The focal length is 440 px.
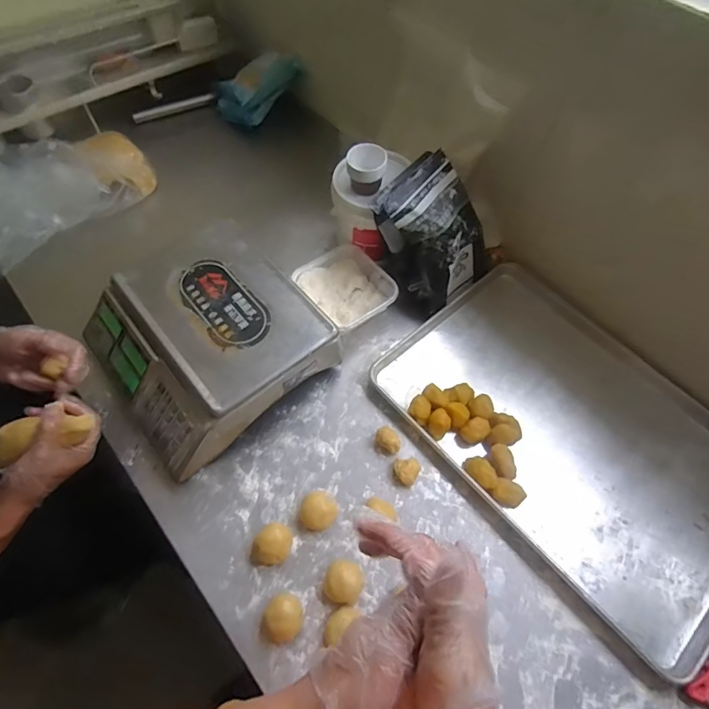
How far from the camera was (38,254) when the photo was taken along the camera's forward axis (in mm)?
896

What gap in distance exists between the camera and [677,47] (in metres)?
0.523

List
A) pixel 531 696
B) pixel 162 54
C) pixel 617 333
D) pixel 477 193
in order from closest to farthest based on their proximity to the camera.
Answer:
pixel 531 696, pixel 477 193, pixel 617 333, pixel 162 54

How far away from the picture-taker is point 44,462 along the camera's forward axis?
22.73 inches

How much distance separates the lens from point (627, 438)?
75.5 cm

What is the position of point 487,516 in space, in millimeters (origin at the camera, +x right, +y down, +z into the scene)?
(206, 251, 689)

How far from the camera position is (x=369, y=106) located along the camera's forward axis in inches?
37.55

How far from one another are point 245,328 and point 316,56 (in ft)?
2.886

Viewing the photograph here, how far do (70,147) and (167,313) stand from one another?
0.569m

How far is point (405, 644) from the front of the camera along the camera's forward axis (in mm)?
289

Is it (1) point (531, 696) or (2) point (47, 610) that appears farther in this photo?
(2) point (47, 610)

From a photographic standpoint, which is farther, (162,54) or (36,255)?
(162,54)

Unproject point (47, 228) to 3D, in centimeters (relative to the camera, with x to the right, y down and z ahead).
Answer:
(-61.8, -25.4, 89.3)

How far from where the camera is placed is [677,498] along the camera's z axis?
28.42 inches

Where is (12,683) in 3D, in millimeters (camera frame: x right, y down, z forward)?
(-879, 846, 1143)

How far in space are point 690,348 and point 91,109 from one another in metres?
1.401

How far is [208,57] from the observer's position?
1.134m

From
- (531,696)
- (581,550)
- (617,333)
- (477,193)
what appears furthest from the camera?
(617,333)

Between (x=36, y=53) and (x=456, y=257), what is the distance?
3.320 feet

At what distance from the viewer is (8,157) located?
0.965 metres

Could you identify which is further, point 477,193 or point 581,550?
point 477,193

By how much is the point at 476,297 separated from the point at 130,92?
3.160ft

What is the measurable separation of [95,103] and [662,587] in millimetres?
1465
